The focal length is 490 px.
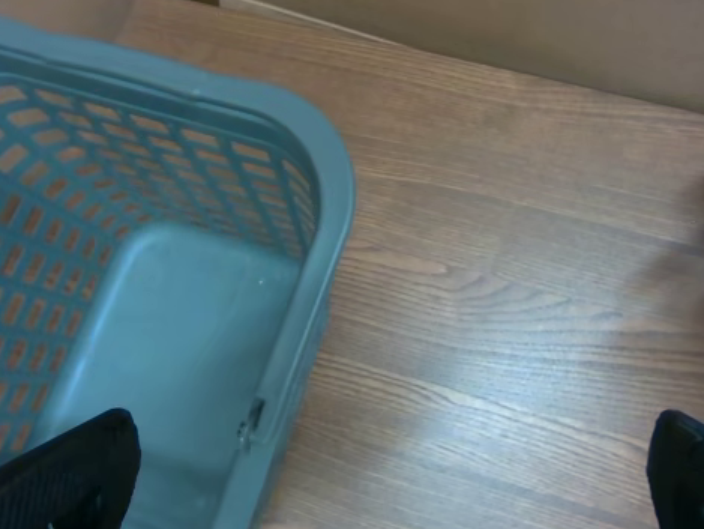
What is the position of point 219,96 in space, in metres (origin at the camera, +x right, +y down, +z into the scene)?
(-0.071, -0.091, 0.268)

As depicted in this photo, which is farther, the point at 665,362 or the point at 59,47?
the point at 665,362

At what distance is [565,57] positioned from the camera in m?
0.539

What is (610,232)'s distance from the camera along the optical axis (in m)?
0.508

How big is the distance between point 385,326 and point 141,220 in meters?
0.272

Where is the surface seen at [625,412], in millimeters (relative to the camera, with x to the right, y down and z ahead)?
(270, 146, 461)

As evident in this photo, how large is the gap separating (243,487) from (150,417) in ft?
1.039

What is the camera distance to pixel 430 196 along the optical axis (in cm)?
53.8

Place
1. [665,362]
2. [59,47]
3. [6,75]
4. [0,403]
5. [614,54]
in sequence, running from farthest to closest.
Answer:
1. [614,54]
2. [665,362]
3. [0,403]
4. [6,75]
5. [59,47]

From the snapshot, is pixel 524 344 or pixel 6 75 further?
pixel 524 344

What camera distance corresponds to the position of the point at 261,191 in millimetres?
363

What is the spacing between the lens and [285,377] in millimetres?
223

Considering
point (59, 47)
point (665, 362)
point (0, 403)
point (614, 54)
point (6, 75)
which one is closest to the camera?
point (59, 47)

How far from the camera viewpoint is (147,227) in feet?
1.719

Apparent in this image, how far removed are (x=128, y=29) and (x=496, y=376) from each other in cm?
61.4

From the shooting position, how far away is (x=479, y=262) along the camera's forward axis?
1.686ft

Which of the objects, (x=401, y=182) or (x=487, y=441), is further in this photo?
(x=401, y=182)

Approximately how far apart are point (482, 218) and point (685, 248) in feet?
0.716

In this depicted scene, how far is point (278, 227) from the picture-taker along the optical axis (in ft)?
1.435

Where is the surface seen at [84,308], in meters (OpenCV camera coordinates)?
(-0.264, 0.044, 0.500)

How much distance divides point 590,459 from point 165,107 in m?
0.468

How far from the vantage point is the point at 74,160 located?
40.2cm

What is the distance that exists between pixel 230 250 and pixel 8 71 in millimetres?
253
